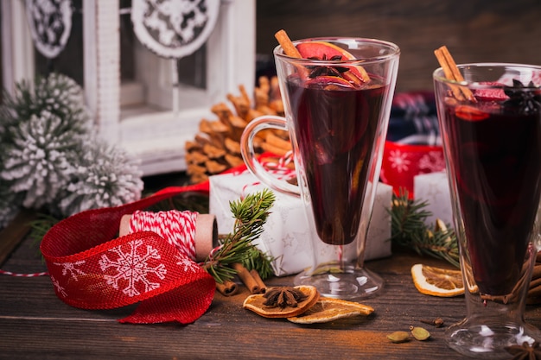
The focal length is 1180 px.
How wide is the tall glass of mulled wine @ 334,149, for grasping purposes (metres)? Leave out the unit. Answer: 0.084
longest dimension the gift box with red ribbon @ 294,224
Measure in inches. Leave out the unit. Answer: 4.7
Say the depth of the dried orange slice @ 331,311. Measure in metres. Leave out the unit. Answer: 0.686
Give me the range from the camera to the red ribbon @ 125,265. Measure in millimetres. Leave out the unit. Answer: 697
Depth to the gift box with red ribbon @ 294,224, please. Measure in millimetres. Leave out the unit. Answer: 752
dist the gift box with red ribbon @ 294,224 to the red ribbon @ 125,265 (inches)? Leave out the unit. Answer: 4.6
